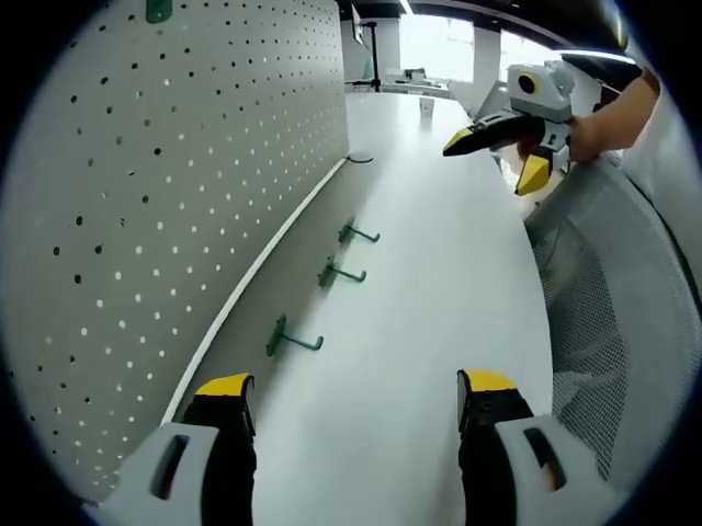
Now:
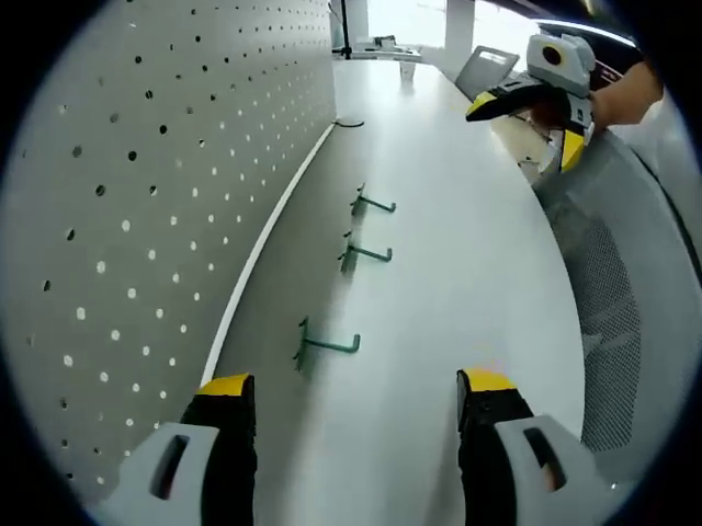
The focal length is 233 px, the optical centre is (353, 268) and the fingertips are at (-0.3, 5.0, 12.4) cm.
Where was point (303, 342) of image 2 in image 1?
[278, 335]
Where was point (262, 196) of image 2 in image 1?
[266, 221]
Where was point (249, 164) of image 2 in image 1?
[257, 193]
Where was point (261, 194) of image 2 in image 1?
[265, 219]
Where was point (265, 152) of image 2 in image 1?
[273, 184]
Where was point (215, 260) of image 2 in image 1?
[208, 282]
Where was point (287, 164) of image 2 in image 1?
[293, 195]
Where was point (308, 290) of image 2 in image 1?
[291, 299]
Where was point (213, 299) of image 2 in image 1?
[202, 313]
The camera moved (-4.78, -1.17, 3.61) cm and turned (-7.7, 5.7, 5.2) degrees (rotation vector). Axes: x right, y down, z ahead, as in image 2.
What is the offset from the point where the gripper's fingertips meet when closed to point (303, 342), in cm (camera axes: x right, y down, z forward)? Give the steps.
In image 1: (278, 335)
Lens distortion: too large to triangulate
Depth ~ 16.9 cm
Right of the camera ~ -3.9 cm
Down from the camera ~ 5.7 cm
Offset = (right, down, depth) - fingertips = (-3.9, 5.7, 16.9) - (-0.3, 5.0, 12.4) = (-3.6, 0.7, 4.5) cm
Would the fingertips close on that exact spot? no
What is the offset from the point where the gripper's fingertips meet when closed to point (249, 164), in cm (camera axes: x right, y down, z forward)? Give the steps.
In image 1: (257, 193)
Lens distortion: large, but it has little effect on this depth
With the camera's turn undone = (257, 193) rotated by (7.7, -5.7, -5.2) degrees = (214, 163)
Disparity in x = 214 - 249 = -35 px
Pixels from centre = 214 - 353 = -139 px
Depth = (focal length * move right - pixels from centre * move ahead) / disparity = (233 * (-4.78) - (-139) * 3.61) / (-35) = (-1113.74 - (-501.79)) / (-35) = -611.95 / (-35) = 17.5 cm
Right of the camera ~ -9.2 cm
Down from the camera ~ -9.1 cm
Offset = (right, down, depth) - fingertips = (-9.2, -9.1, 17.5) - (-0.3, 5.0, 12.4) = (-8.9, -14.1, 5.1) cm
Would the fingertips close on that exact spot? no
